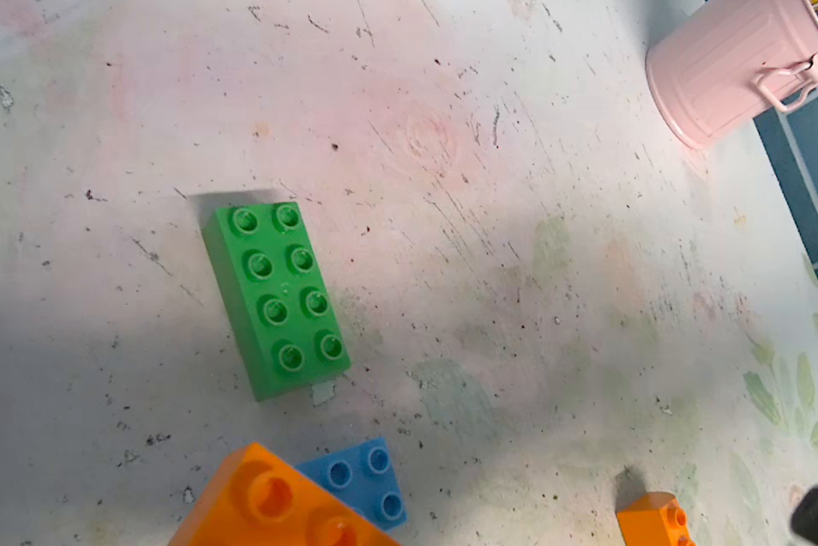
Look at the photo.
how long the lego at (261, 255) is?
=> 6.4 cm
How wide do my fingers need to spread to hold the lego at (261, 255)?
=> 3.5 cm
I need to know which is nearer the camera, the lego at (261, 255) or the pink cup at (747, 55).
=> the lego
